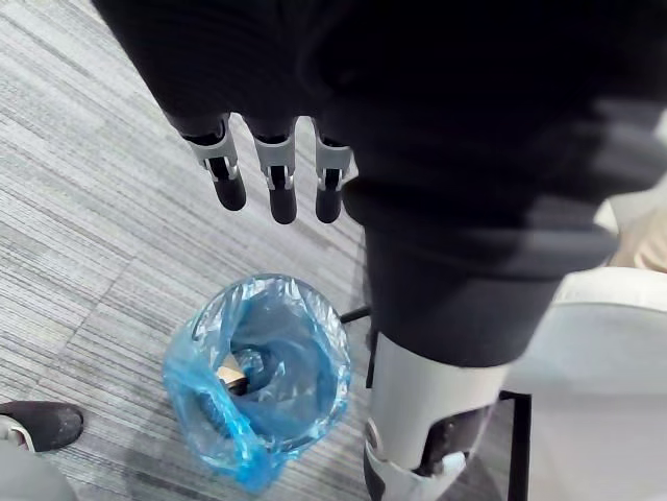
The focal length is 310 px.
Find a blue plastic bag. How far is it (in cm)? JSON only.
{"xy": [237, 425], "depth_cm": 30.5}
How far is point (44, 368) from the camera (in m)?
0.466
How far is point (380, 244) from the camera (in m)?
0.060
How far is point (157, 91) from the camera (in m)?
0.075
